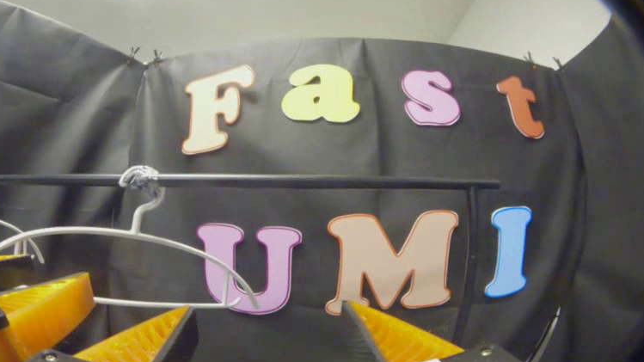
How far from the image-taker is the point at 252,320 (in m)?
0.679

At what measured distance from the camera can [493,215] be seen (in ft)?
2.336

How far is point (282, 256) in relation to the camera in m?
0.707

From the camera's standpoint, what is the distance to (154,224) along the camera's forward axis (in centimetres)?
74.8

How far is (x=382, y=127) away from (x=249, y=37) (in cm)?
78.5

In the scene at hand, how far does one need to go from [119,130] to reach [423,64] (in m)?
1.144

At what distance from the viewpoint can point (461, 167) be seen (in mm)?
757

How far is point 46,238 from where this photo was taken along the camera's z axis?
1.491 feet

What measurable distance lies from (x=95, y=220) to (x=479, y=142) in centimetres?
125.8

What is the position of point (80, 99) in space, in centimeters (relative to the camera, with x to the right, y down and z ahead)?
(-78.0, -33.6, 60.9)

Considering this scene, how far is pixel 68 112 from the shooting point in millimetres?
558

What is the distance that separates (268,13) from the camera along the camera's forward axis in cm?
105.3

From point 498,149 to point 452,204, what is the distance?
29.6 cm

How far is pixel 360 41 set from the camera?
36.42 inches

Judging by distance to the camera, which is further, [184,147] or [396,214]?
[184,147]

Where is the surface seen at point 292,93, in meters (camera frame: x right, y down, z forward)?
(-0.086, -0.326, 0.854)

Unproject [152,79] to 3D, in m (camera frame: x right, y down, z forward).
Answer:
(-0.698, -0.516, 0.938)

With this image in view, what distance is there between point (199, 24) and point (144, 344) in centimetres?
146.2

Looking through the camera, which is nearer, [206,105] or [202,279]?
[202,279]

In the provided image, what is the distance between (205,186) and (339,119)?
57.9cm

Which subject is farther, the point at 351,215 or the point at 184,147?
the point at 184,147
